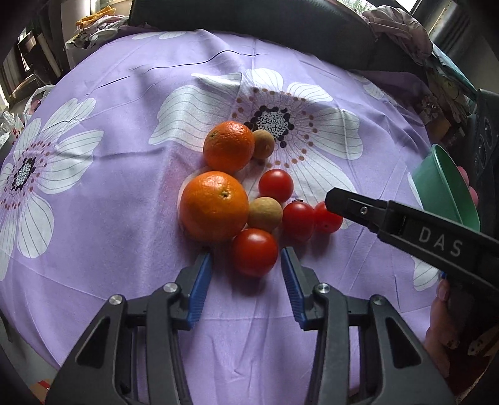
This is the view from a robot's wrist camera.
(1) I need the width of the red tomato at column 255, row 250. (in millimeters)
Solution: The red tomato at column 255, row 250 is approximately 30 millimeters in width.
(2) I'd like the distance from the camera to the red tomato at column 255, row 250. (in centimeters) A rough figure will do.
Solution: Seen from the camera, the red tomato at column 255, row 250 lies at a depth of 11 centimeters.
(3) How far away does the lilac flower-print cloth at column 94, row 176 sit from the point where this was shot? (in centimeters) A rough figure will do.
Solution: Along the camera's viewing axis, the lilac flower-print cloth at column 94, row 176 is 13 centimeters out.
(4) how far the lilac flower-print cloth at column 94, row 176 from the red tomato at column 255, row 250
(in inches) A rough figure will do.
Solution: The real-world distance between the lilac flower-print cloth at column 94, row 176 and the red tomato at column 255, row 250 is approximately 6 inches.
